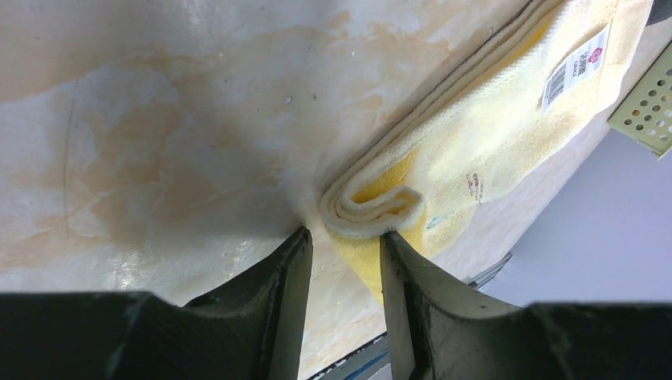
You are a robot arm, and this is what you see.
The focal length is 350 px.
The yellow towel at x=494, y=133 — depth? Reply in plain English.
Relative to the camera, the yellow towel at x=494, y=133 sits at a depth of 18.4cm.

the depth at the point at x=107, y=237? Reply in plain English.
From the look of it, the point at x=107, y=237 is 9.1cm from the camera.

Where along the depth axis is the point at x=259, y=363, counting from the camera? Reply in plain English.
The point at x=259, y=363 lies at roughly 6.3cm from the camera.

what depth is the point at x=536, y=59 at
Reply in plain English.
The estimated depth of the point at x=536, y=59 from the camera is 15.3cm.

